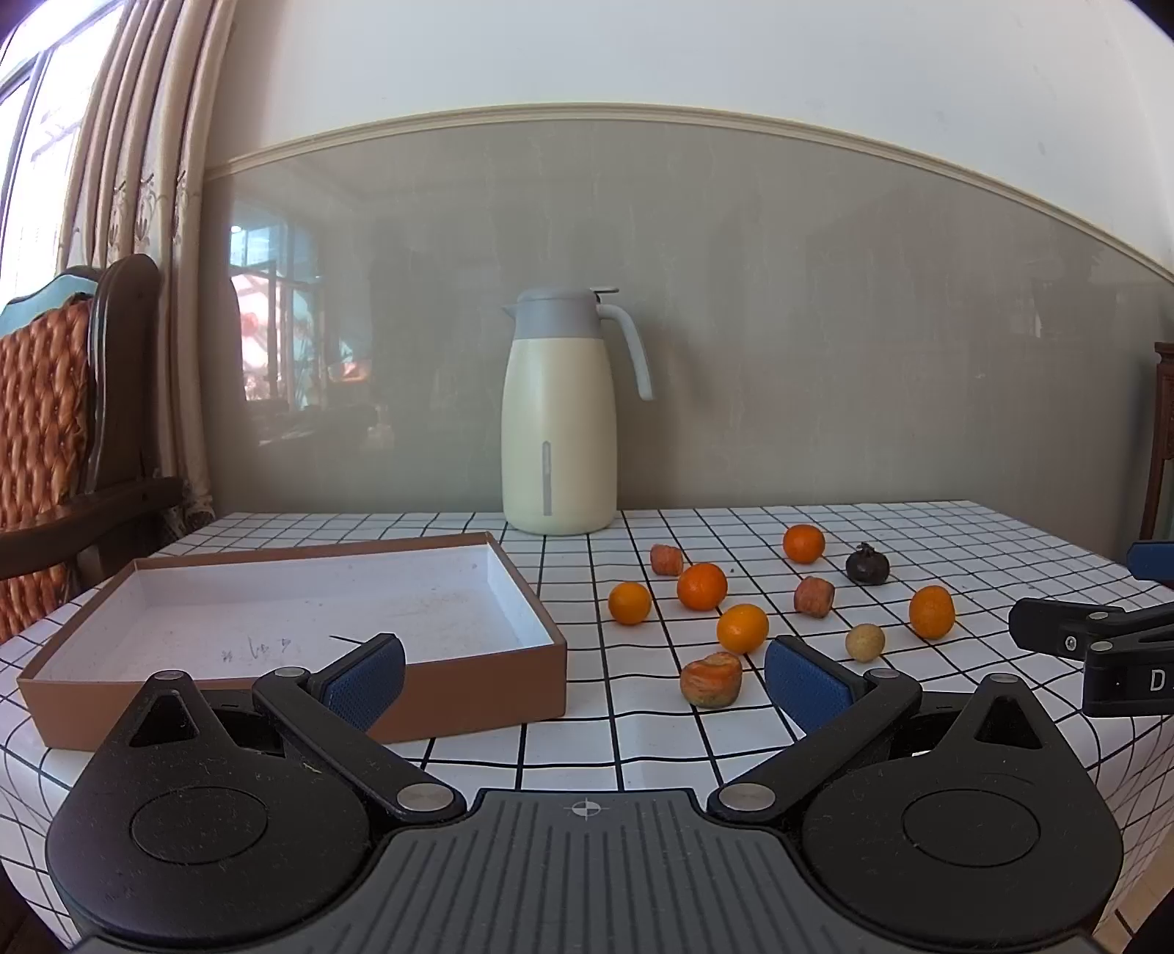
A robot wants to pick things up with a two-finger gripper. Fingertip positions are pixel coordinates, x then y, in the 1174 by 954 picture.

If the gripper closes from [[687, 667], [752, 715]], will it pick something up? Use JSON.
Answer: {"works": true}

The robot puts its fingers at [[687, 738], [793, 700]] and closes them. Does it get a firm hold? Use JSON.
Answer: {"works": false, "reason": "misses"}

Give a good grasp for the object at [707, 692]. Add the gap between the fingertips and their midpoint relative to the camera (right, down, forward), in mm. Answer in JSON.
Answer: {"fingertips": [[643, 699], [775, 685]], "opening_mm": 81, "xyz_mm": [73, 108, 302]}

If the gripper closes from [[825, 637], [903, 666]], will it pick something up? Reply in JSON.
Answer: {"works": true}

